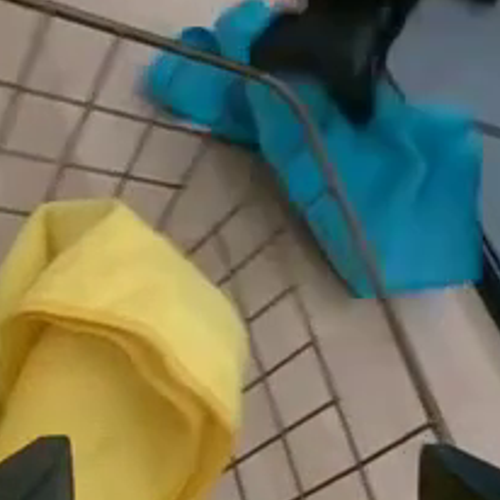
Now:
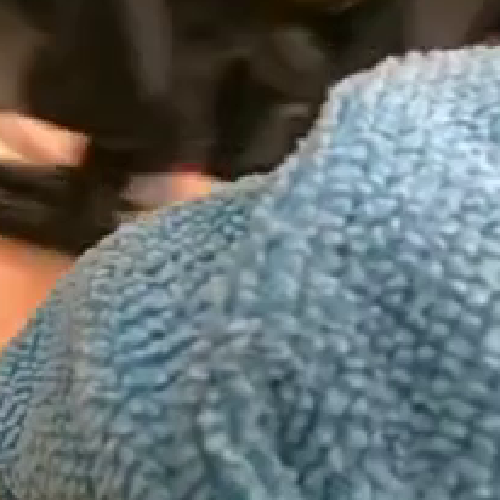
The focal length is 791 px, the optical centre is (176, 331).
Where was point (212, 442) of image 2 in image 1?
moved
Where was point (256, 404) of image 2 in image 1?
moved
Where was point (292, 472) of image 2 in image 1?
moved
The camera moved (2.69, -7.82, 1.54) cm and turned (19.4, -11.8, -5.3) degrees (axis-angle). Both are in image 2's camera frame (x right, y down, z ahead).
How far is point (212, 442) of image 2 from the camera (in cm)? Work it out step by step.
In image 1: it moved, so can't triangulate
Depth: about 6.6 cm
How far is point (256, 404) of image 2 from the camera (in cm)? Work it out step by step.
In image 1: it moved, so can't triangulate
Depth: about 6.6 cm
